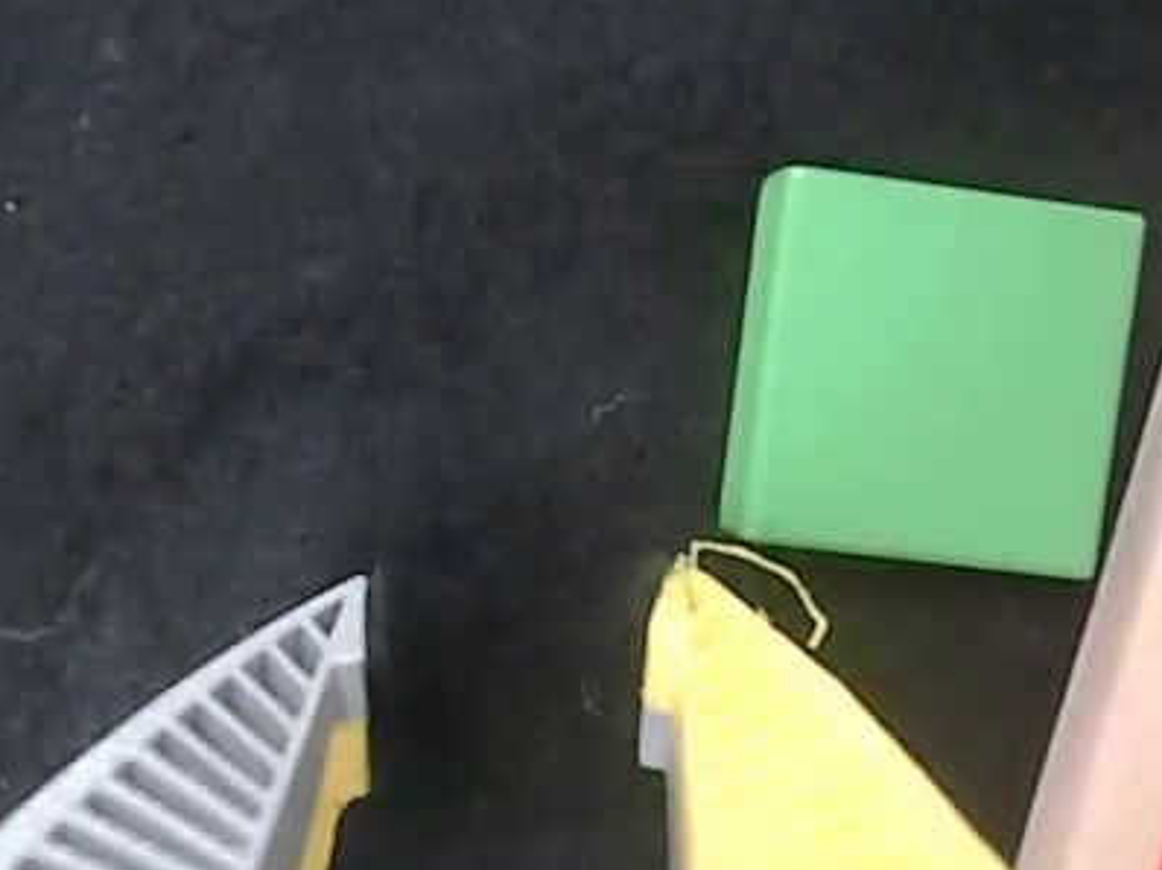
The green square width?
Around 4 centimeters across.
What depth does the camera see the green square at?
It's about 12 centimeters away.
